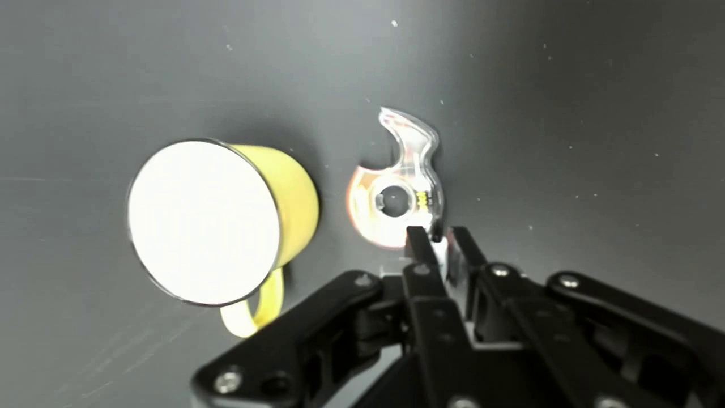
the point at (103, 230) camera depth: 350 mm
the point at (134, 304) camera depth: 355 mm
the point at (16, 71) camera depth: 343 mm
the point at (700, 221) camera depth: 260 mm
